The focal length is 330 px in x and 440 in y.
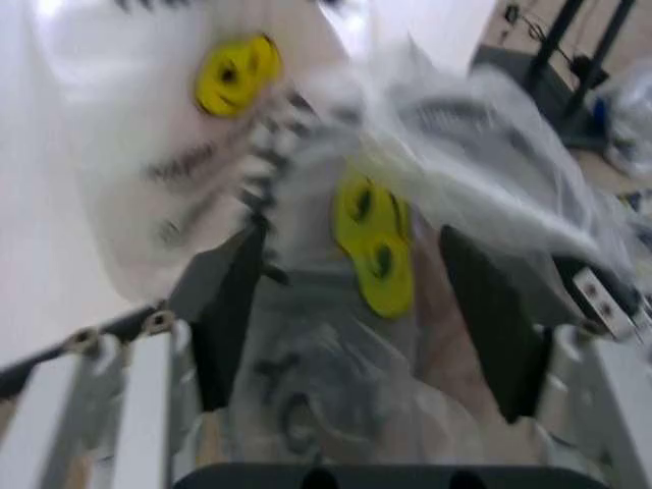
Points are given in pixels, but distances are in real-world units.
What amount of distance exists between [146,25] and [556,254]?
1.058 ft

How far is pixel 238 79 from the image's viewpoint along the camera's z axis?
1.134 ft

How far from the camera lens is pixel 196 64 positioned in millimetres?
304

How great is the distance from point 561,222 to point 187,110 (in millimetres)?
313

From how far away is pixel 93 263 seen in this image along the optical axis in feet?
1.367

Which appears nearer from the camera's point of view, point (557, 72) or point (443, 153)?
point (443, 153)

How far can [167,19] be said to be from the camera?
0.270 meters

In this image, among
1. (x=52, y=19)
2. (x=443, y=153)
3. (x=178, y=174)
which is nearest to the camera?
(x=443, y=153)

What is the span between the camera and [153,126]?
30.7cm

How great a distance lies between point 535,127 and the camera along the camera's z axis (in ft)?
0.637

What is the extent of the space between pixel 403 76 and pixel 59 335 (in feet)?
1.706

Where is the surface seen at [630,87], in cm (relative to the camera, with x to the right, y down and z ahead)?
(102.4, -40.3, 109.7)

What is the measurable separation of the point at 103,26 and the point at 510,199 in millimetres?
304

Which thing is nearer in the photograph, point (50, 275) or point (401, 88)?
point (401, 88)

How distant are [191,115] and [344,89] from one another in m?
0.210

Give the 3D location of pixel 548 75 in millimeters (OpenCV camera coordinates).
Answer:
(900, -516, 1310)

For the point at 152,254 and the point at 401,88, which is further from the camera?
the point at 152,254

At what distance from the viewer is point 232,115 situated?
361 mm

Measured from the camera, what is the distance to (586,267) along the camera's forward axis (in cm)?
19.0

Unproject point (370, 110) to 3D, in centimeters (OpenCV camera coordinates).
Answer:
(2.4, -5.3, 17.1)

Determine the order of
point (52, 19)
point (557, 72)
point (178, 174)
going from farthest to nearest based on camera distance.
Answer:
point (557, 72), point (178, 174), point (52, 19)

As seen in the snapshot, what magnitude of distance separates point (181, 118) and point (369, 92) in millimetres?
221

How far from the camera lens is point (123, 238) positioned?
345mm
